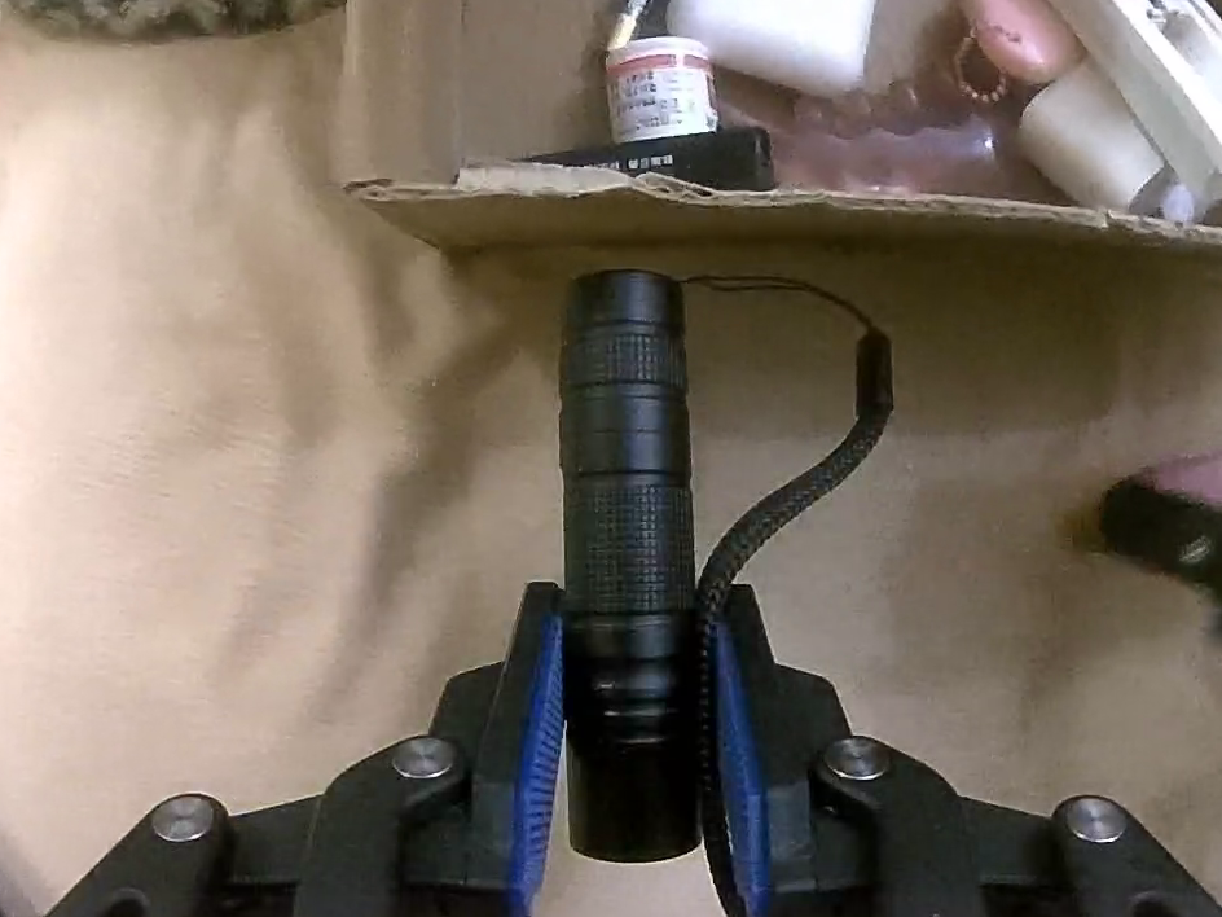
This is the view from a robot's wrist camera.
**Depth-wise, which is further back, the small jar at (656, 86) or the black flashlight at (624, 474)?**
The small jar is more distant.

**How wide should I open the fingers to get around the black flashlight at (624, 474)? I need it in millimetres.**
I'd estimate 19 mm.

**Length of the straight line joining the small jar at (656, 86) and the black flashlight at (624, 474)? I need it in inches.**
The distance is about 4.0 in.

